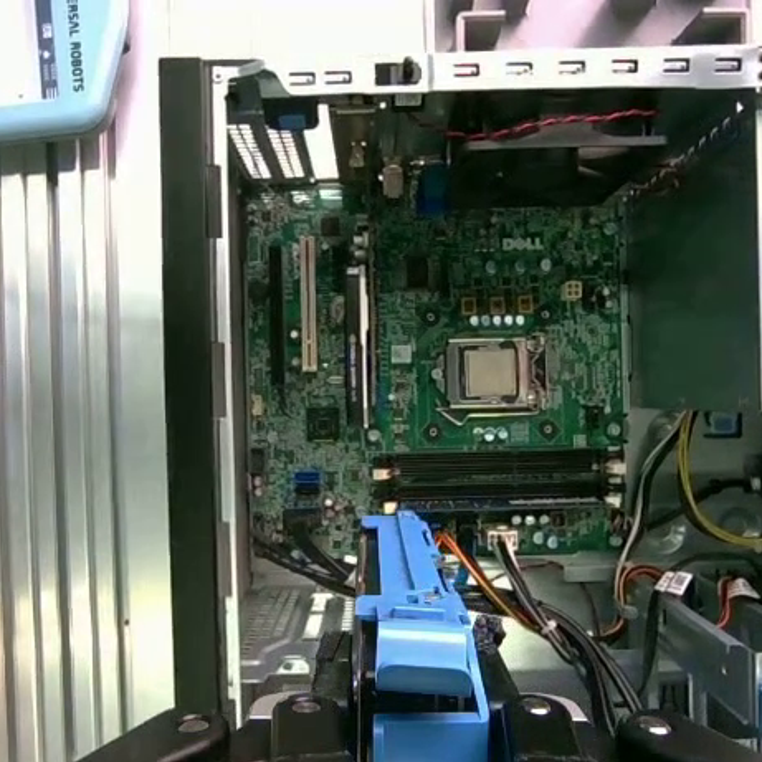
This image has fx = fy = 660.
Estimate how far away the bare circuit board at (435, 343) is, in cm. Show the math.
Physical span ≈ 19.7 cm
Opposite edges: (435, 217), (435, 523)
Span in pixels = 523 - 217 = 306 px
Depth = focal length · physical span / span in pixels = 660 · 19.7 / 306 = 42.5 cm
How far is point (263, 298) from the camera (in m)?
0.424
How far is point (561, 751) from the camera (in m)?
0.095
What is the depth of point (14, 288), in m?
0.445
